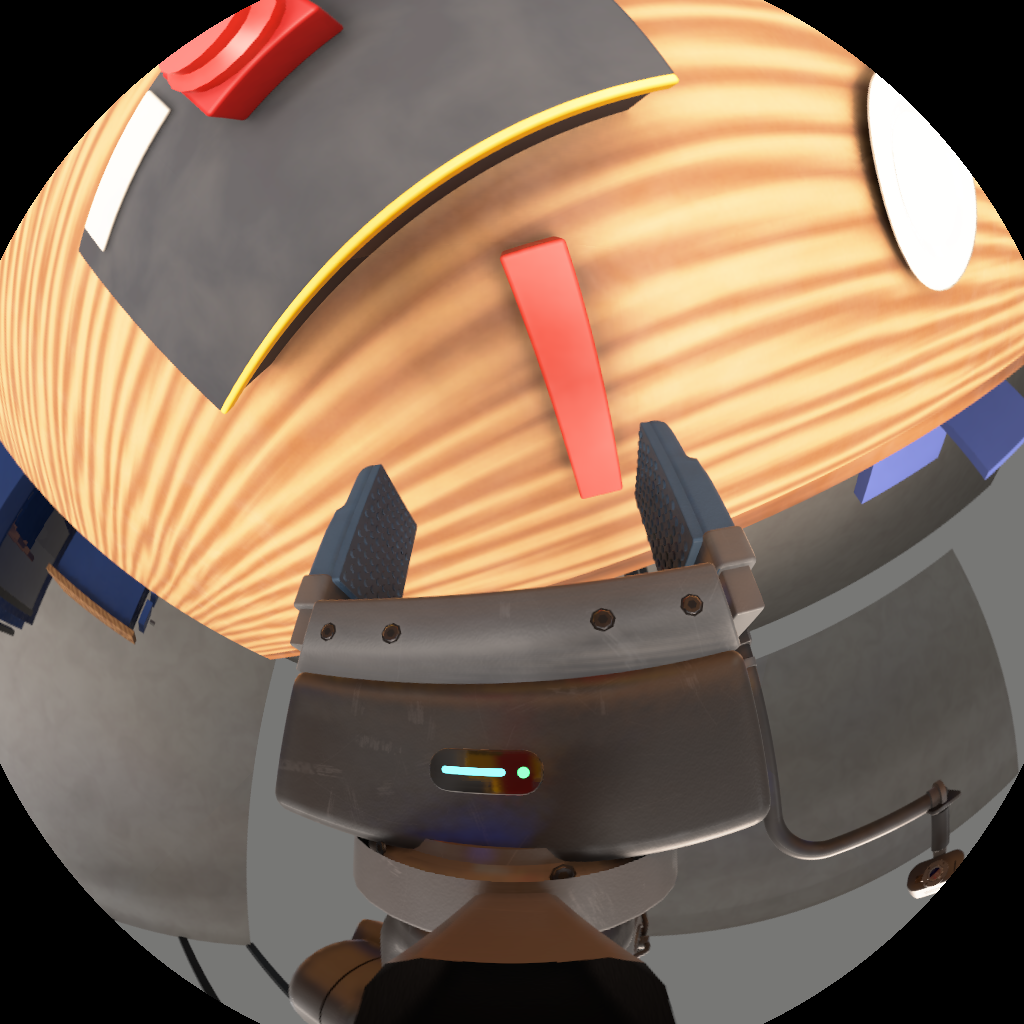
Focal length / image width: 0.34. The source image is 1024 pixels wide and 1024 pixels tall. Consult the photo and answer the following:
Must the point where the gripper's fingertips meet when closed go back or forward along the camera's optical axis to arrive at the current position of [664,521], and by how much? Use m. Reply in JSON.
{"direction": "back", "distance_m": 0.033}

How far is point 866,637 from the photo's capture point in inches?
118.13

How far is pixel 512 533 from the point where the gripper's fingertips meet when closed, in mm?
157

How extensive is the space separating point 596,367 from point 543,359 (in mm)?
26

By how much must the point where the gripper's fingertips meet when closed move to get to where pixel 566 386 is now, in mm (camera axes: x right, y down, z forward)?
(26, -48, 26)

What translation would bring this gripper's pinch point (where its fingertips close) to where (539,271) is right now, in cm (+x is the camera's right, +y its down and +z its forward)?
(1.0, -8.5, -1.5)

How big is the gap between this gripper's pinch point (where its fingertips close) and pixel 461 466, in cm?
10.8

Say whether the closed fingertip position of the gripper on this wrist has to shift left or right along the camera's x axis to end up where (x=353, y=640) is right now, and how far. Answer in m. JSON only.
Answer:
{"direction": "left", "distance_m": 0.036}

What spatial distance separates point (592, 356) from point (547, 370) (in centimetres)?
2.2

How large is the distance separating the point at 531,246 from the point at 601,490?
0.145 metres

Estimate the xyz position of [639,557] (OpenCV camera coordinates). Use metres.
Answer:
(0.123, 0.044, 0.314)

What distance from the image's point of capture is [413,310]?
15.1 cm

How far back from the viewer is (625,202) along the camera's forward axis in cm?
10.8

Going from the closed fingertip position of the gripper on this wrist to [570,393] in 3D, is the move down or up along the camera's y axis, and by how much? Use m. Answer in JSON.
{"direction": "up", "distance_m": 0.046}

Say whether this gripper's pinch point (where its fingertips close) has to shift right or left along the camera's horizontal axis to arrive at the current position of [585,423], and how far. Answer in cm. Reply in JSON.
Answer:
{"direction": "right", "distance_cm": 3.8}

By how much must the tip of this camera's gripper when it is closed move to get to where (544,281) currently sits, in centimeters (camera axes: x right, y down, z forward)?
(1.3, -8.2, -1.1)

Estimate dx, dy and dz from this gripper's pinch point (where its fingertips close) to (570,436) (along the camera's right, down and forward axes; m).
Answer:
(0.031, -0.028, 0.049)

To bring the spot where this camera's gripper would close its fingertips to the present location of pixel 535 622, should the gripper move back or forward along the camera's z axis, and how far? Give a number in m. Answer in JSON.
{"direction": "back", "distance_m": 0.068}

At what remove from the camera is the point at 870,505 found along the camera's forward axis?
4.900 ft

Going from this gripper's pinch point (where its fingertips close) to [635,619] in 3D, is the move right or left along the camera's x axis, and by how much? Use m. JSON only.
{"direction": "right", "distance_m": 0.022}
